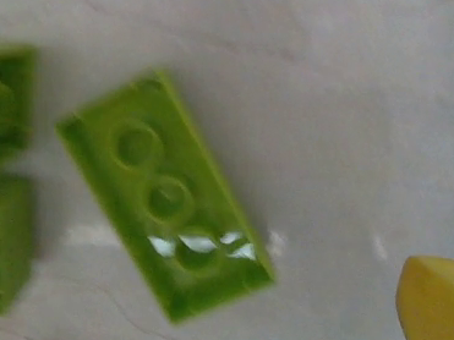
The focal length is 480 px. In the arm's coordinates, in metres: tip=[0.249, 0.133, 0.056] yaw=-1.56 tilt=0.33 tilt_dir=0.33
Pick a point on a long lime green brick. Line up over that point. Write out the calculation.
Long lime green brick: at (167, 193)
Spot straight below the gripper: (196, 217)
Gap right in the image: about -0.008 m
Gap up in the image: about 0.006 m
Image right, in the arm's axes = (cos(yaw), sin(yaw)) = (cos(-1.56), sin(-1.56)) = (0.011, -1.000)
Image up, in the arm's axes = (-sin(yaw), cos(yaw)) = (1.000, 0.011)
Move = gap right * image right + gap up * image up = -0.008 * (0.011, -1.000) + 0.006 * (1.000, 0.011) = (0.006, 0.008) m
Target = tip + move = (0.249, 0.133) + (0.006, 0.008) = (0.255, 0.141) m
Distance to move = sqrt(0.006^2 + 0.008^2) = 0.010 m
Lined up before moving (within 0.02 m)? 0.010 < 0.02, so yes
